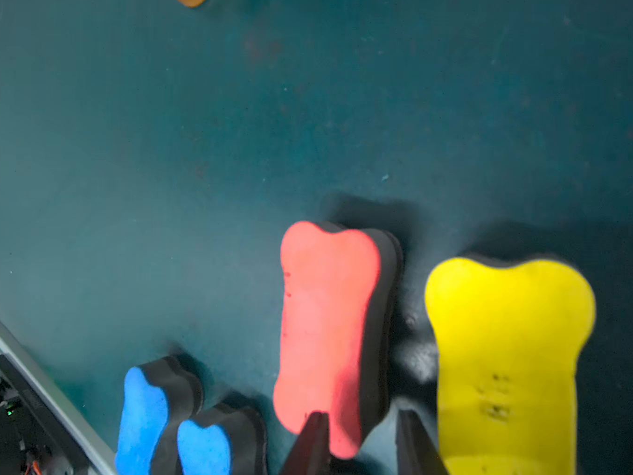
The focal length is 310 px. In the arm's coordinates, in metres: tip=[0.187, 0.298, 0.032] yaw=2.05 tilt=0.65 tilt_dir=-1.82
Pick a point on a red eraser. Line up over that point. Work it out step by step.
Red eraser: pixel (340, 266)
Spot straight below the gripper: (379, 423)
Gap right in the image ≈ -0.011 m
Gap up in the image ≈ 0.048 m
Image right, in the arm's axes = (cos(yaw), sin(yaw)) = (cos(2.05), sin(2.05)) = (-0.461, 0.887)
Image up, in the arm's axes = (-sin(yaw), cos(yaw)) = (-0.887, -0.461)
Move = gap right × image right + gap up × image up = -0.011 × (-0.461, 0.887) + 0.048 × (-0.887, -0.461) = (-0.038, -0.032) m
Target = tip + move = (0.187, 0.298) + (-0.038, -0.032) = (0.149, 0.266) m
Length of the move = √((-0.038)² + (-0.032)²) = 0.050 m
Lined up already (within 0.02 m)? 0.050 ≥ 0.02, so no
